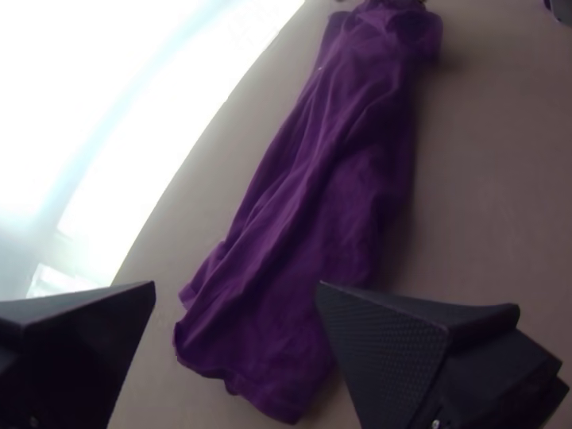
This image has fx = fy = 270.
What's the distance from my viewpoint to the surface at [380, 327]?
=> about 2.7 in
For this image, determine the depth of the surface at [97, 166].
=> about 19.0 in
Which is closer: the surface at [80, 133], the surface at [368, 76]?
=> the surface at [368, 76]
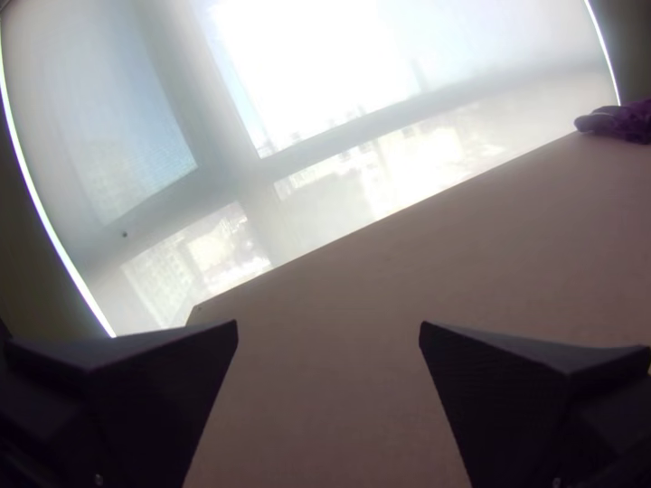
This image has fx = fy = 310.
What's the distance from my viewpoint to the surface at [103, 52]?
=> about 19.4 in
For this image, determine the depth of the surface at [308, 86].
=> about 23.8 in
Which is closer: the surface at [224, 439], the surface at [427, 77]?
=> the surface at [224, 439]
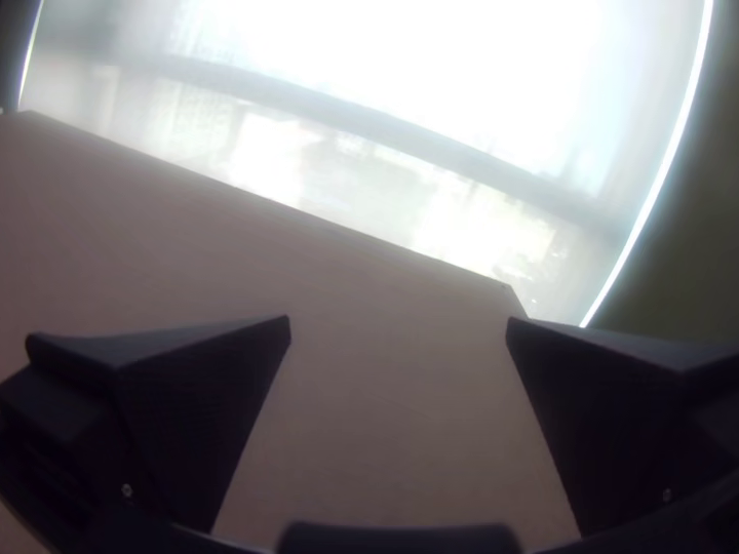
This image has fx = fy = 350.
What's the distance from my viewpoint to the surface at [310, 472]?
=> about 7.6 in
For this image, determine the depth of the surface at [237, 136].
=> about 25.7 in
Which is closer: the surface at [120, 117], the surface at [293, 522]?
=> the surface at [293, 522]
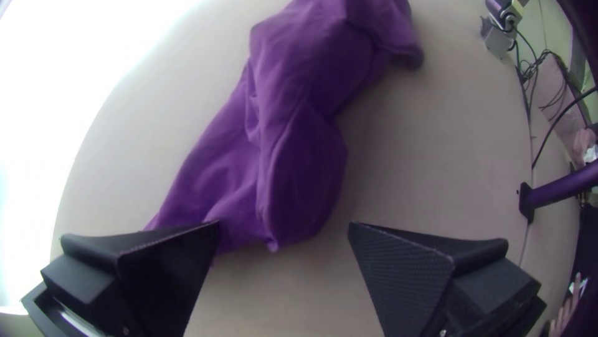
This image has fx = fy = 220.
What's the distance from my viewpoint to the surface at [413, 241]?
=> about 2.3 in
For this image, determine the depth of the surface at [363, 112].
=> about 8.6 in
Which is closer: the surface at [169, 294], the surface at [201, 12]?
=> the surface at [169, 294]
